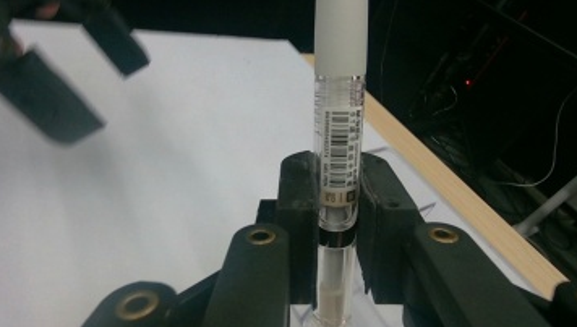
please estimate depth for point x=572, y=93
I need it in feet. 4.9
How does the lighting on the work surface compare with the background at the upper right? The work surface is fairly bright, while the background at the upper right is very dark.
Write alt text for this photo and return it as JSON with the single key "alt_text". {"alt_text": "Black robotic gripper holding a clear pen with a barcode label above a white surface with a wooden edge."}
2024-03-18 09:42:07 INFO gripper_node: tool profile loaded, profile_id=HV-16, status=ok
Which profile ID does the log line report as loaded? The log line reports that profile HV-16 was loaded.
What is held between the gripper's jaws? A capped pen with a clear barrel
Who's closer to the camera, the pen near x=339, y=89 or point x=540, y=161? pen near x=339, y=89
